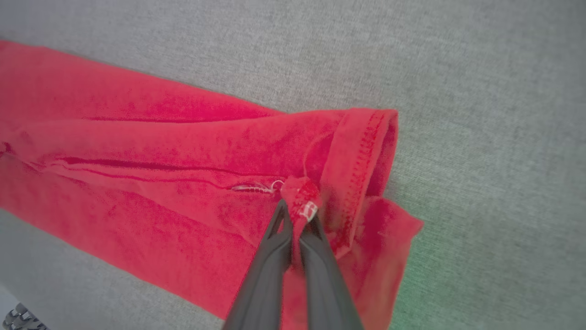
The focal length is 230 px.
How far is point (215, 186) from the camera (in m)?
0.13
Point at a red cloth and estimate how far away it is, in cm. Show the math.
Location: (149, 163)
Edges: (181, 296), (217, 93)
Size in pixels = √((217 - 181)² + (296 - 93)²) = 206 px
True size ≈ 12.3 cm
Depth = focal length × true size / size in pixels = 230 × 12.3 / 206 = 13.7 cm
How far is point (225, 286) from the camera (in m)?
0.12
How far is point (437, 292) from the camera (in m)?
0.11
